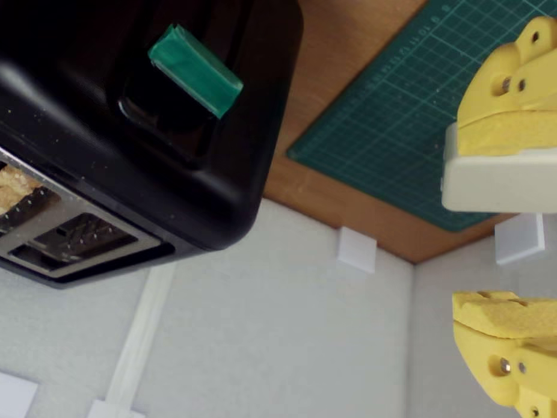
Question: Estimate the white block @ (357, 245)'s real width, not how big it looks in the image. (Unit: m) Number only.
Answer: 0.085

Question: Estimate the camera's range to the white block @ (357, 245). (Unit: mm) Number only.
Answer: 879

